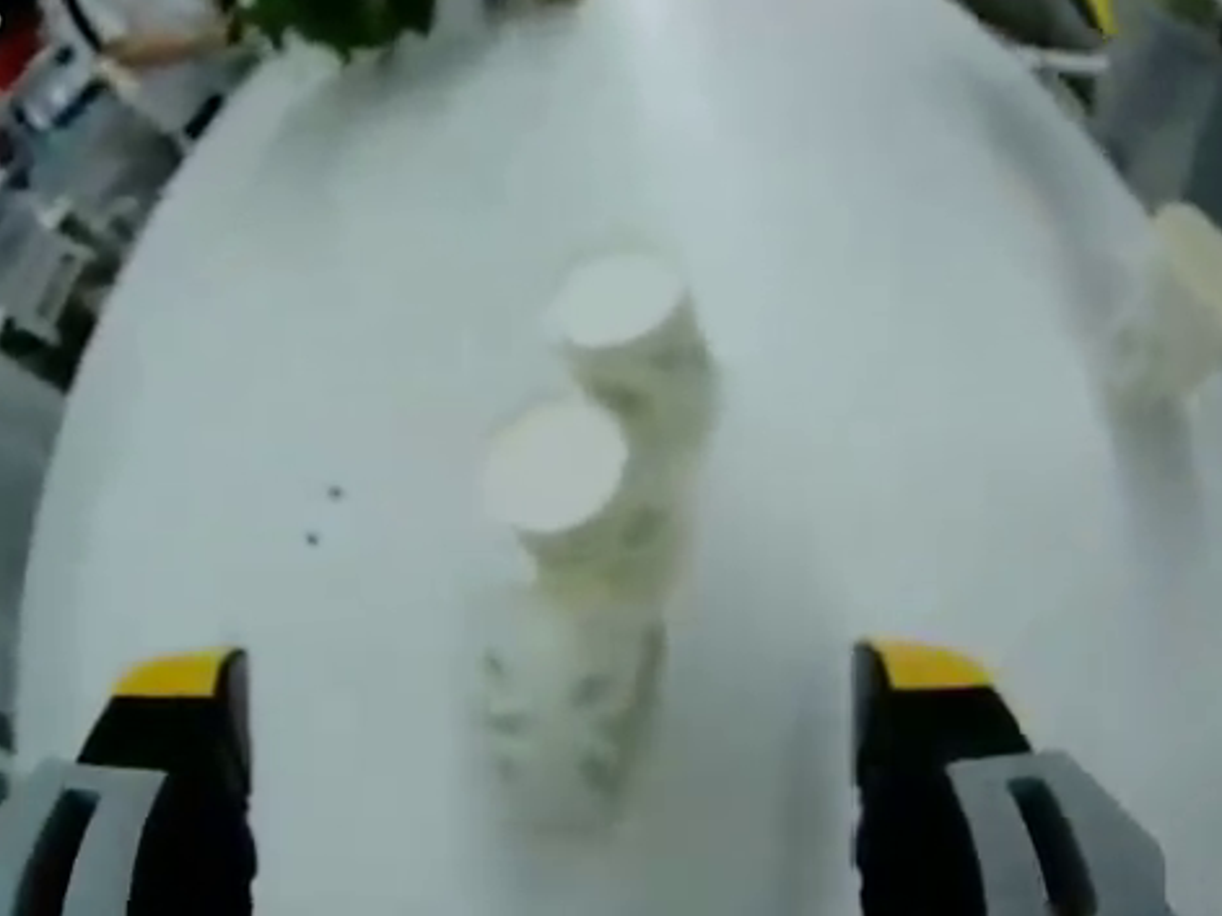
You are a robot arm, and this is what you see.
How wide is the white paper cup seen at (621, 317), for grasping purposes, in centimeters? Answer: ~5.1 cm
How long is the white paper cup seen at (621, 317), in centimeters? Answer: ~7.5 cm
Estimate the camera's range to the white paper cup seen at (621, 317). Give it in centimeters. Answer: ~19.4 cm
